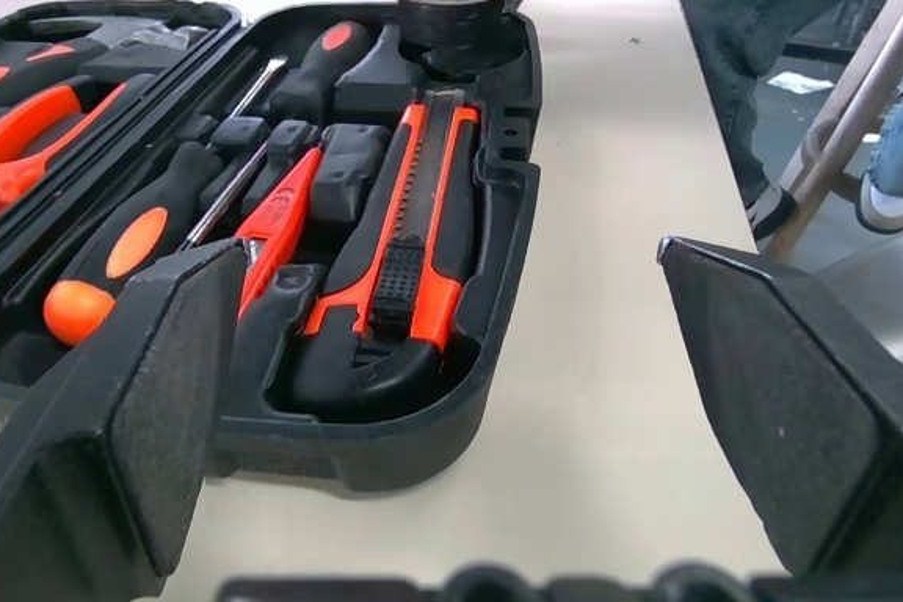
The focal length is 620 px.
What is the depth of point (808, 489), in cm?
6.7
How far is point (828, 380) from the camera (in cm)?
6.4
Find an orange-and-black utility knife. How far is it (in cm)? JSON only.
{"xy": [380, 320], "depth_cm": 15.3}
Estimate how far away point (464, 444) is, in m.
0.143
